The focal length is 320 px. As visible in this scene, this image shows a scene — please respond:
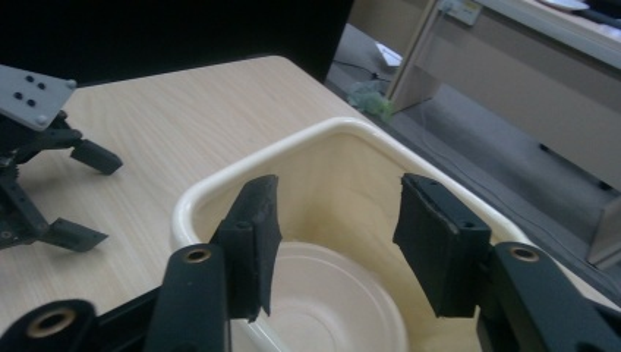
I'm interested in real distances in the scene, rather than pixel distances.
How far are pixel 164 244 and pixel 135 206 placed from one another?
54 mm

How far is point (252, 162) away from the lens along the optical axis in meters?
0.18

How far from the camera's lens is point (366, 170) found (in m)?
0.25

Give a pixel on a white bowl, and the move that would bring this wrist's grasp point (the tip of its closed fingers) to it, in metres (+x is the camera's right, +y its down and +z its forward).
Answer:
(333, 301), offset (0.011, 0.098, 0.153)

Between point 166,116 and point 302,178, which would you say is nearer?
point 302,178

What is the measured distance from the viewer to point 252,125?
0.44 meters

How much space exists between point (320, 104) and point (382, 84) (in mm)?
1400

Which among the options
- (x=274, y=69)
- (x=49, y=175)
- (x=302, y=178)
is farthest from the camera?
(x=274, y=69)

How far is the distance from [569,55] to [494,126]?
2.848ft

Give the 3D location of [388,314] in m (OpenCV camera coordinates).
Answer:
(0.063, 0.110, 0.252)

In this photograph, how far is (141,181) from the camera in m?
0.33

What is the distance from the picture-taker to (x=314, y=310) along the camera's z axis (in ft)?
0.86

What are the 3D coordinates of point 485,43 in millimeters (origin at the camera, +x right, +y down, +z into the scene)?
(696, -525, 1253)

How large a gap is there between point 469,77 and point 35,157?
146.2cm

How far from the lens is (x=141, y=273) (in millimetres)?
268

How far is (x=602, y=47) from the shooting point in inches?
39.85

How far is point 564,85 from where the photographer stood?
3.726 ft

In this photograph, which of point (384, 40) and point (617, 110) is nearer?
point (617, 110)
